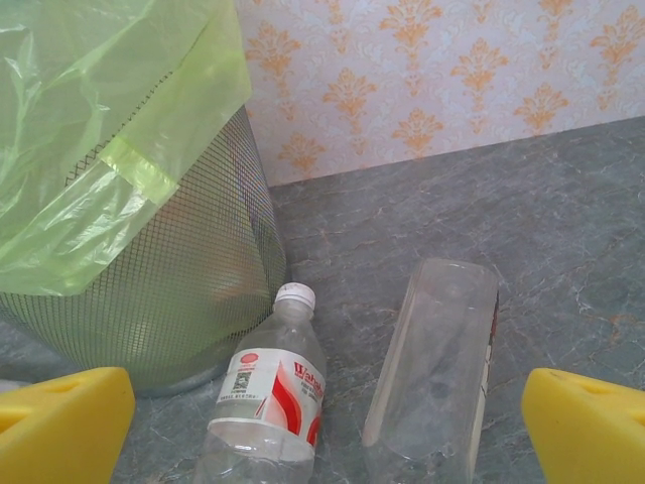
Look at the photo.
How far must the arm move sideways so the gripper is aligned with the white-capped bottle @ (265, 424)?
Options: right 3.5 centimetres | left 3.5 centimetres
left 3.5 centimetres
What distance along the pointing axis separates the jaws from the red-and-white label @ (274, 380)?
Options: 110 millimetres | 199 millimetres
110 millimetres
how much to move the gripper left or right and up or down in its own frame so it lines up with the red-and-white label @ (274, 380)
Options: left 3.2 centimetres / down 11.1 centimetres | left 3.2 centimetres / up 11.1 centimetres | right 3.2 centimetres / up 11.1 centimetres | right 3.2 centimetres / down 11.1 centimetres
left 3.2 centimetres / down 11.1 centimetres
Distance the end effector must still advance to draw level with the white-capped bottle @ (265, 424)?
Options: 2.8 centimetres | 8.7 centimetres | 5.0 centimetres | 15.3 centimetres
8.7 centimetres
